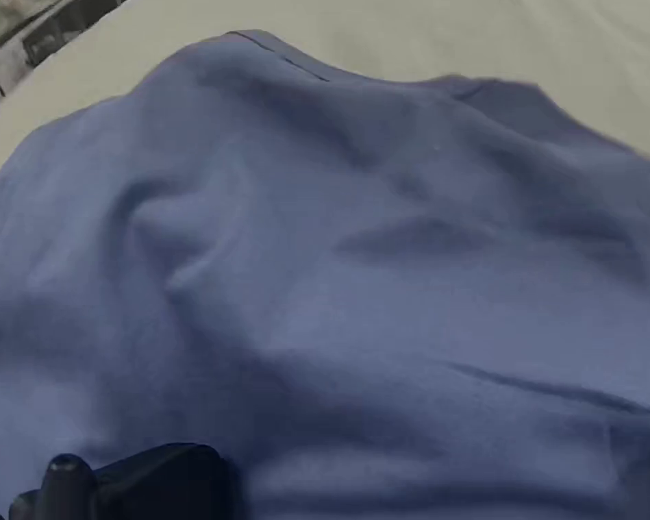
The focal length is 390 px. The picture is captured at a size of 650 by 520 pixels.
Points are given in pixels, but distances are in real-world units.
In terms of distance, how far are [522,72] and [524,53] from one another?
0.078 feet

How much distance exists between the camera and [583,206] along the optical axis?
0.129 metres

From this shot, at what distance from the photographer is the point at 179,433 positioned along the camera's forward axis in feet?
0.434

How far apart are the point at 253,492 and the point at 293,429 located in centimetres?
2.9

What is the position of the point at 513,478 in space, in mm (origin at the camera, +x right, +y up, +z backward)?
(54, -70, -99)

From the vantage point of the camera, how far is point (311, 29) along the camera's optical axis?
0.215 meters

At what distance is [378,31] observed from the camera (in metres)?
0.201

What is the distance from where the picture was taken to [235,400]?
0.430 ft

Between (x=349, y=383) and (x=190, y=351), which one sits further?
(x=190, y=351)

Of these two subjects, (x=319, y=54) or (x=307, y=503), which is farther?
(x=319, y=54)

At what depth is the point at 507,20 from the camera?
196 mm

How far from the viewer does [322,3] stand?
0.788ft

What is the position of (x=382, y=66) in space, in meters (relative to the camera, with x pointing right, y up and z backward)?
(0.023, 0.095, -0.176)

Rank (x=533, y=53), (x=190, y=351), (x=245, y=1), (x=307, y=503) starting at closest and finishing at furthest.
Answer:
1. (x=307, y=503)
2. (x=190, y=351)
3. (x=533, y=53)
4. (x=245, y=1)

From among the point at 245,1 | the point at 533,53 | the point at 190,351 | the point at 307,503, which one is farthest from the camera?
the point at 245,1

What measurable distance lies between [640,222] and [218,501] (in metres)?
0.196

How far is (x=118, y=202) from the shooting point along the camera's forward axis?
0.178 m

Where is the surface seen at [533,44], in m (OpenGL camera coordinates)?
(0.109, 0.125, -0.175)

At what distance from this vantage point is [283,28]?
224 millimetres

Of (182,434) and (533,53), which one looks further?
(533,53)

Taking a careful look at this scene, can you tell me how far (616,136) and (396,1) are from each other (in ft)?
0.588

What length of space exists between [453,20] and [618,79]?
10.6 centimetres

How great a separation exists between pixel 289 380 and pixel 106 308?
0.092m
